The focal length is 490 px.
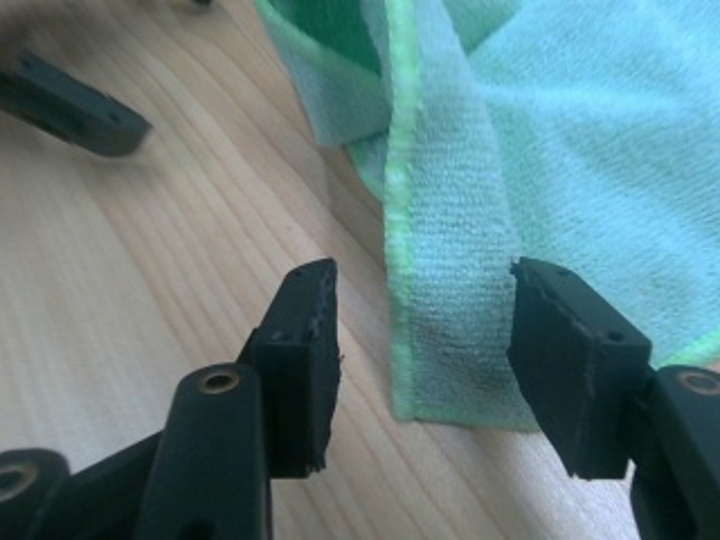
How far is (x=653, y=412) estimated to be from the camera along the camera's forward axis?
0.217 feet

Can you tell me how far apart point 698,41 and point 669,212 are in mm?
81

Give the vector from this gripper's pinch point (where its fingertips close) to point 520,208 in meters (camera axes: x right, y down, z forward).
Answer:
(0.032, -0.024, 0.026)

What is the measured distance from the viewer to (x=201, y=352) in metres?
0.151

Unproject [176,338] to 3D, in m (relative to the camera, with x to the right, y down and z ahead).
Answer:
(-0.057, 0.021, 0.154)

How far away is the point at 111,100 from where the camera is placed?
0.549ft

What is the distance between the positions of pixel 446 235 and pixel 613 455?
52 mm

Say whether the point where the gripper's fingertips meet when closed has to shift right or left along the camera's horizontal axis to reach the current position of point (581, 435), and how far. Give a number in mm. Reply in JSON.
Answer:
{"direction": "right", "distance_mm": 19}

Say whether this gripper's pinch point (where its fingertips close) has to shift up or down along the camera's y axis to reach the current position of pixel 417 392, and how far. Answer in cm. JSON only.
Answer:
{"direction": "down", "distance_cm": 2.3}

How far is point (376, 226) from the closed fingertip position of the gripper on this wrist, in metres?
0.055

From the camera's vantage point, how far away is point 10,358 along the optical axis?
0.160 meters

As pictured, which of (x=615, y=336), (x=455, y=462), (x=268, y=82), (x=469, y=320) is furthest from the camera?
(x=268, y=82)

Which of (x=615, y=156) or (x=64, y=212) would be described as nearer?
(x=615, y=156)

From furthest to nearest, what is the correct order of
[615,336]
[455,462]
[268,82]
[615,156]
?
[268,82] → [615,156] → [455,462] → [615,336]

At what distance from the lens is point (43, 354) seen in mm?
159

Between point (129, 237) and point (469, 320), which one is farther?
point (129, 237)

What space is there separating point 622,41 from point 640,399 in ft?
0.472

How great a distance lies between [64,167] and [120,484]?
0.557ft

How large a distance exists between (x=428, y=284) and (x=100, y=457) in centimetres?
10.8

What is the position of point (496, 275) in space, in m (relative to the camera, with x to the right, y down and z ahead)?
(0.029, 0.001, 0.102)

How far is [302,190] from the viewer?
6.78 inches

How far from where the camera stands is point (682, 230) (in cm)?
13.6

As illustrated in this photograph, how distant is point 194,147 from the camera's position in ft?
0.618

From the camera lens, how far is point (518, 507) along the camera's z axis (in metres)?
0.120

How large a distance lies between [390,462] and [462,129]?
8.6cm

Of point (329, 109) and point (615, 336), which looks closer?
point (615, 336)

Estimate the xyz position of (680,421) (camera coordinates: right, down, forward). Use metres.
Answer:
(0.040, 0.019, 0.059)
